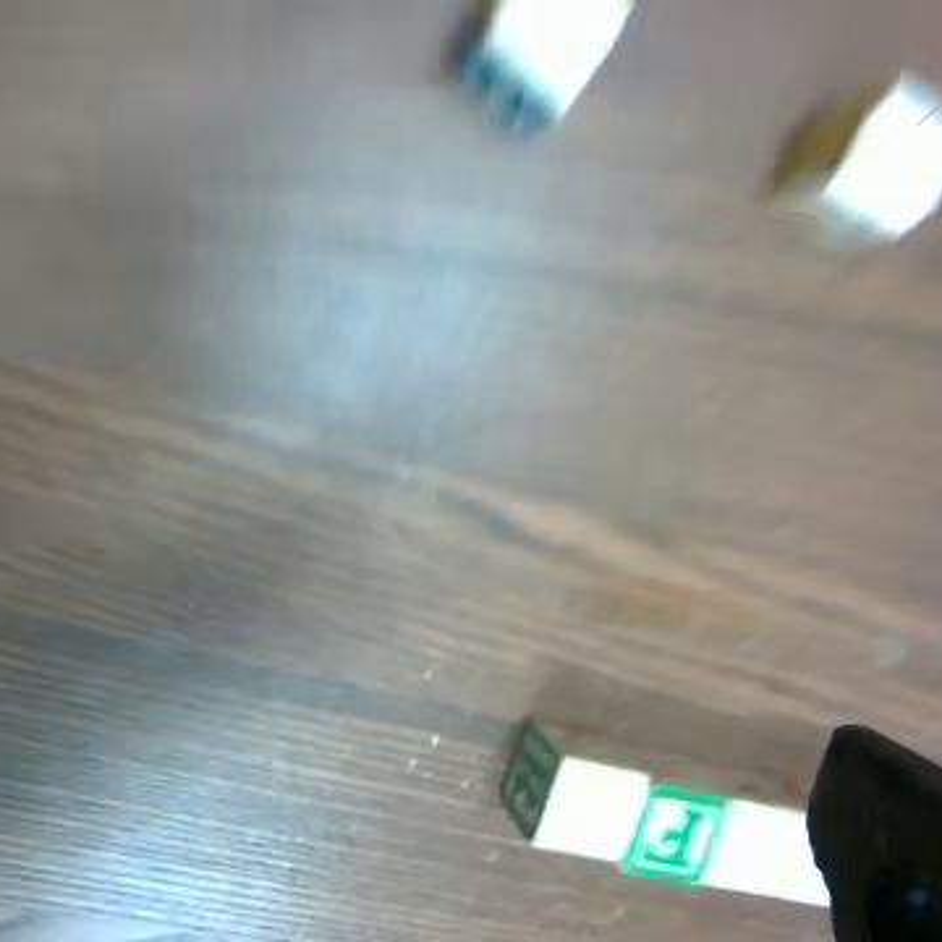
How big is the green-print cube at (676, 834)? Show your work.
Actual size ≈ 2.8 cm
Endpoints: (661, 876), (692, 793)
Size in pixels = √((692 - 661)² + (876 - 793)²) = 89 px
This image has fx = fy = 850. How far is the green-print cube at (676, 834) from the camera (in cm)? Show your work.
Depth = focal length · actual size / size in pixels = 850 · 2.8 / 89 = 26.7 cm
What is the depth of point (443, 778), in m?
0.279
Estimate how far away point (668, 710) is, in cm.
29.1
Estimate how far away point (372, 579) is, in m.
0.265
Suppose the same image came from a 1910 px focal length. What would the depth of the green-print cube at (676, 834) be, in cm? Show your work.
Depth = focal length · actual size / size in pixels = 1910 · 2.8 / 89 = 60.1 cm
